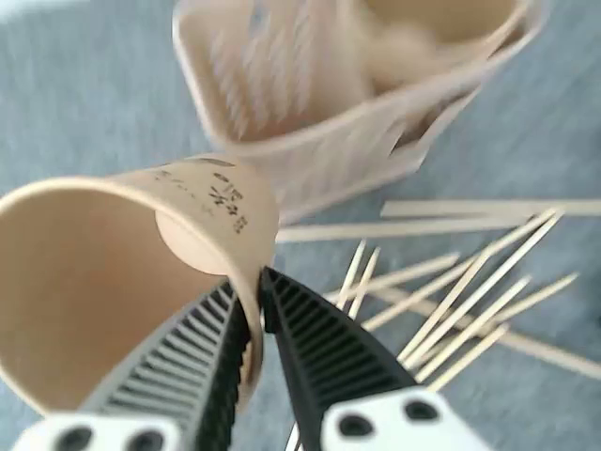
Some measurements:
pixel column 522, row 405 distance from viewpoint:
29 cm
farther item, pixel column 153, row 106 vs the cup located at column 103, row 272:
Pixel column 153, row 106
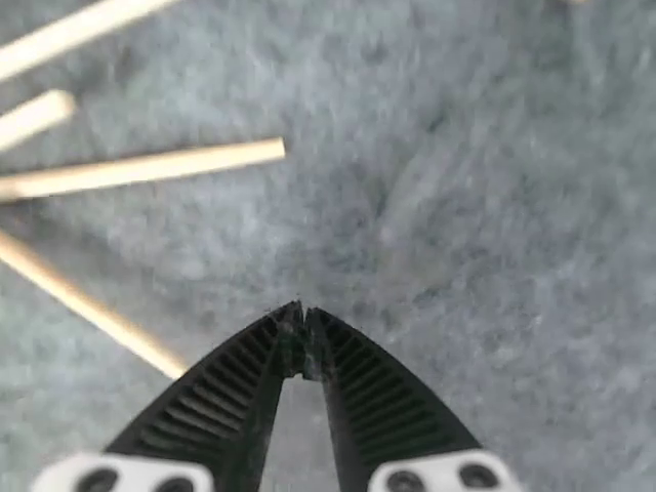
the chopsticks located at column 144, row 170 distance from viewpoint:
11 cm
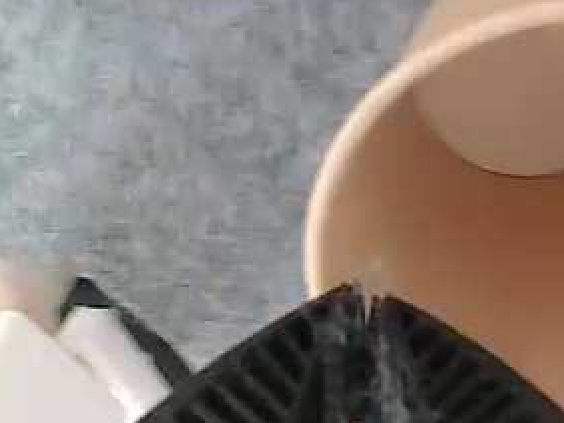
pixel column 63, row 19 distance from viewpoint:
21 cm
